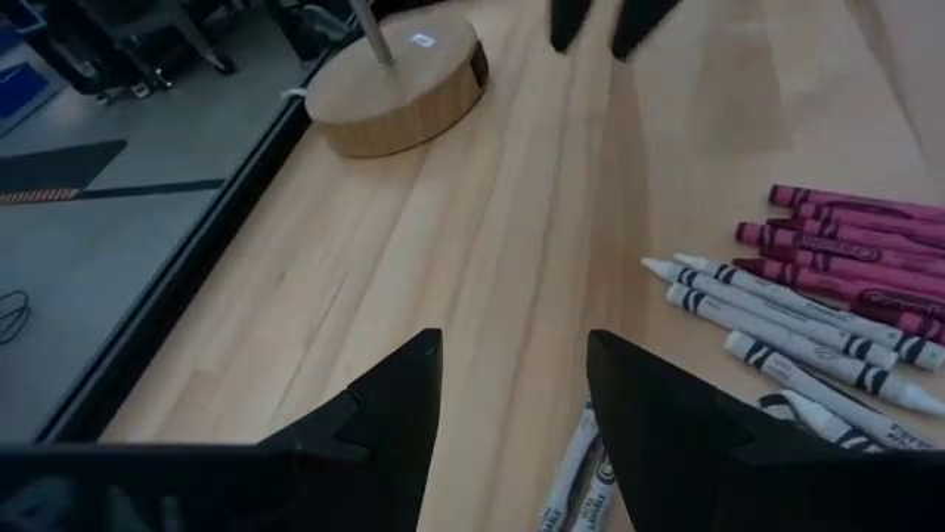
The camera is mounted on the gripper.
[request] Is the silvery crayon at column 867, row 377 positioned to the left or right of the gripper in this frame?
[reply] right
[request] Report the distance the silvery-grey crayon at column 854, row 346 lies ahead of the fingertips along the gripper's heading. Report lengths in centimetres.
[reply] 4.7
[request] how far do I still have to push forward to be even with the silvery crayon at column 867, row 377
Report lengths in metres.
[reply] 0.038
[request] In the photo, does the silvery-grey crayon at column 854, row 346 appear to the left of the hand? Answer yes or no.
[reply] no
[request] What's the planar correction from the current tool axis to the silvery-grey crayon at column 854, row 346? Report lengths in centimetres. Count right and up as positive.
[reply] (11.9, -2.4)
